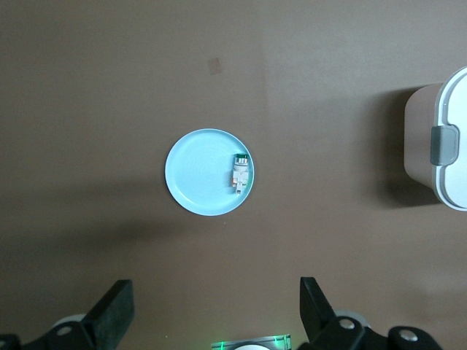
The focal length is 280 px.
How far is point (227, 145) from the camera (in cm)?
58.4
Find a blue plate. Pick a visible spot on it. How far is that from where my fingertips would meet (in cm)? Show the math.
Where the fingertips would meet: pixel (218, 284), depth ~ 16.4 cm
Blue plate: pixel (197, 175), depth ~ 59.7 cm
Forward = object depth - fingertip depth = 59.7 - 16.4 = 43.3 cm
Right of the fingertips ~ -7.1 cm
Down from the fingertips ~ -6.8 cm
Distance = sqrt(forward**2 + right**2 + down**2) = sqrt(43.3**2 + (-7.1)**2 + (-6.8)**2) = 44.4 cm
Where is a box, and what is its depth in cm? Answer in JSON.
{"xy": [449, 146], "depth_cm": 45.3}
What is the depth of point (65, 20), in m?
0.53
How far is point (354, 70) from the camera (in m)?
0.56
